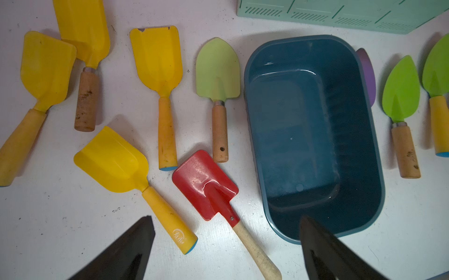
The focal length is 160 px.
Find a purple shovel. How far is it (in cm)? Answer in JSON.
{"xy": [371, 83], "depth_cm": 27.7}
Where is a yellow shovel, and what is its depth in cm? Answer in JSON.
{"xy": [49, 54], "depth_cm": 22.1}
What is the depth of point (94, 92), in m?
0.225
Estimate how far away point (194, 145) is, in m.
0.253
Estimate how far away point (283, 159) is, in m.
0.263
